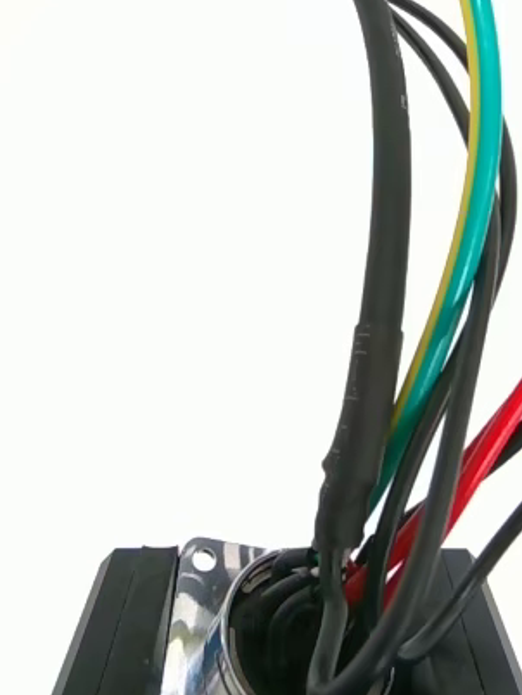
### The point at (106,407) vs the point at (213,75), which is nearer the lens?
point at (213,75)

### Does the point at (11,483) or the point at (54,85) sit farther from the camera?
point at (11,483)

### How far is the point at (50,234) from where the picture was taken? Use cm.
21.3

